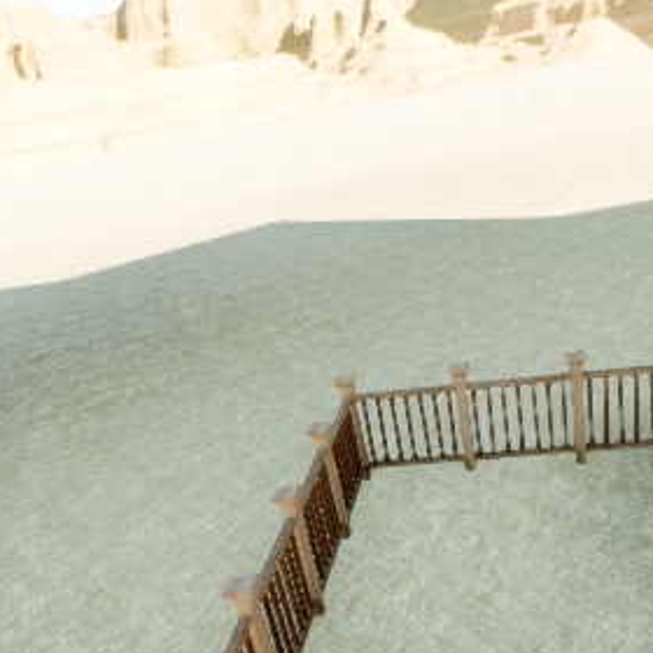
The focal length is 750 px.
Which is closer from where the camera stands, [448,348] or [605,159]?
[448,348]

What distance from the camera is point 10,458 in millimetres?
9328

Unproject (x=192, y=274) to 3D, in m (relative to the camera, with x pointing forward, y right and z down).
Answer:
(18.32, -3.05, -1.06)

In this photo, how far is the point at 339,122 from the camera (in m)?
76.4

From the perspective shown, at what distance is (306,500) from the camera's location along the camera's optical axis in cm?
519

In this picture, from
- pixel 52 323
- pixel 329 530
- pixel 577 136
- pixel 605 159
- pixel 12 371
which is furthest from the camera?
pixel 577 136

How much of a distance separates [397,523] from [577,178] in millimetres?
17227

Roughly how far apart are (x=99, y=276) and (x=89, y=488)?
13022 mm

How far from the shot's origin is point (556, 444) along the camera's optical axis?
6.91 meters

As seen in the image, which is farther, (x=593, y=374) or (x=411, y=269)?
(x=411, y=269)

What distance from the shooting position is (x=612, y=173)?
20.8m

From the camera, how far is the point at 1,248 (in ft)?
97.8

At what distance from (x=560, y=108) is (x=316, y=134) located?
80.1ft

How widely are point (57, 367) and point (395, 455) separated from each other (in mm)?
7519

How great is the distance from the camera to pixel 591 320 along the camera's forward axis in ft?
32.9

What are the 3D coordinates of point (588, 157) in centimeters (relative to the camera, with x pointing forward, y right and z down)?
(2451, 846, -518)

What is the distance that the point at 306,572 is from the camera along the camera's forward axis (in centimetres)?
504

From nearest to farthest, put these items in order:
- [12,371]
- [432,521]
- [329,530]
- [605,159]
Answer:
[329,530], [432,521], [12,371], [605,159]

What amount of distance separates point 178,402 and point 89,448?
139 cm

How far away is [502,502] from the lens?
6111 millimetres

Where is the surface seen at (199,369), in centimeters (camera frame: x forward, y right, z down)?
(1126, -183, 72)

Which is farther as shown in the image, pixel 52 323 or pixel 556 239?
pixel 52 323

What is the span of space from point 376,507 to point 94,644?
2.55m
